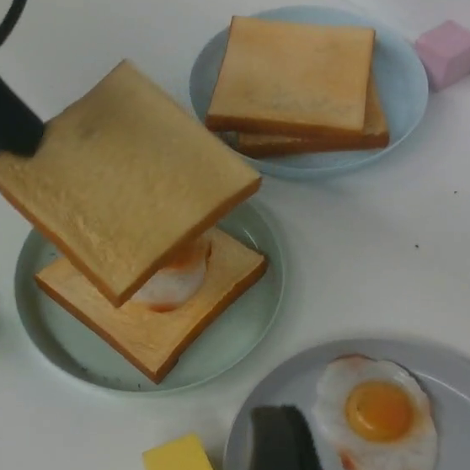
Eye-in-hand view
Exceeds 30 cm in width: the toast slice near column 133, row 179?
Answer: no
